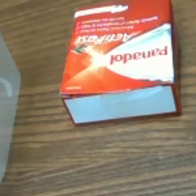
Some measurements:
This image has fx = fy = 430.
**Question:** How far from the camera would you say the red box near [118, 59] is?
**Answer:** Approximately 269 mm.

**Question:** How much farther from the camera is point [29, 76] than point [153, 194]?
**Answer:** Approximately 90 mm.

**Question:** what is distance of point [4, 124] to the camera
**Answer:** Approximately 275 mm.

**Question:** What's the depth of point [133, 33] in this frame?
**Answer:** Approximately 281 mm.

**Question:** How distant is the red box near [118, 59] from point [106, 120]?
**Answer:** Approximately 40 mm.

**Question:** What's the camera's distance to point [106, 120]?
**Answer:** Approximately 276 mm.

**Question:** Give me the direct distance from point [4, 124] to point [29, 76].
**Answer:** Approximately 59 mm.

